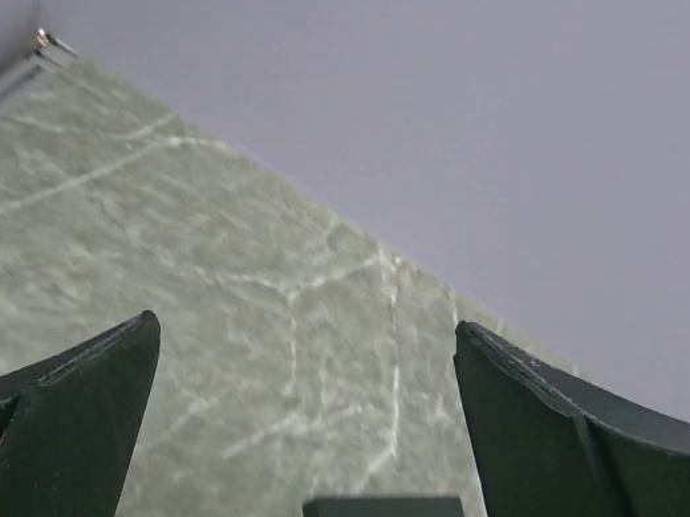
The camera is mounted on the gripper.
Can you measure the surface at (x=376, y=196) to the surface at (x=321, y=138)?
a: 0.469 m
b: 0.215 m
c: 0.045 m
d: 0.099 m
d: 0.099 m
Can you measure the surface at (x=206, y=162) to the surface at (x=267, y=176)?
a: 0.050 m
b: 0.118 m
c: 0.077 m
c: 0.077 m
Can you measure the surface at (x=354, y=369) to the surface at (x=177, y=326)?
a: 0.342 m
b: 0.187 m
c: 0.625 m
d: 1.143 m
b: 0.187 m
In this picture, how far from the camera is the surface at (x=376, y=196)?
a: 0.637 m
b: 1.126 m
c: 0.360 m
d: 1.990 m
a: 0.637 m
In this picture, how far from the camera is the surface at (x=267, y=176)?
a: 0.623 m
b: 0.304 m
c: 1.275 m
a: 0.623 m
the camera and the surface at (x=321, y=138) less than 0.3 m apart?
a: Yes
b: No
b: No
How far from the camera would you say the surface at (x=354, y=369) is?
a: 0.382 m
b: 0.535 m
b: 0.535 m
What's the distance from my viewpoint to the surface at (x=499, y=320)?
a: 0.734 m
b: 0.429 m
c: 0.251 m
a: 0.734 m
